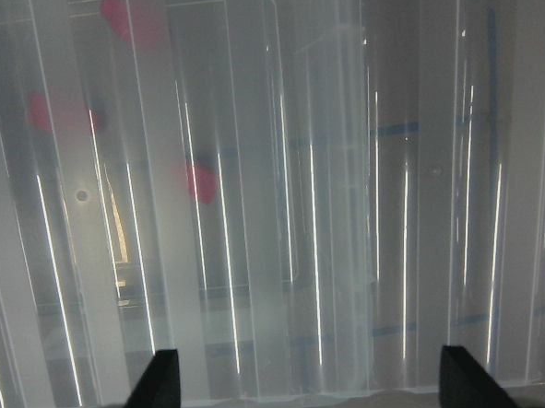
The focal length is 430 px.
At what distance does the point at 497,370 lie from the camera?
0.541 metres

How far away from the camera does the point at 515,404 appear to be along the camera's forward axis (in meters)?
0.109

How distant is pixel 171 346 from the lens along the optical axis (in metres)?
0.430

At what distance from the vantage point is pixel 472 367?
0.417 ft
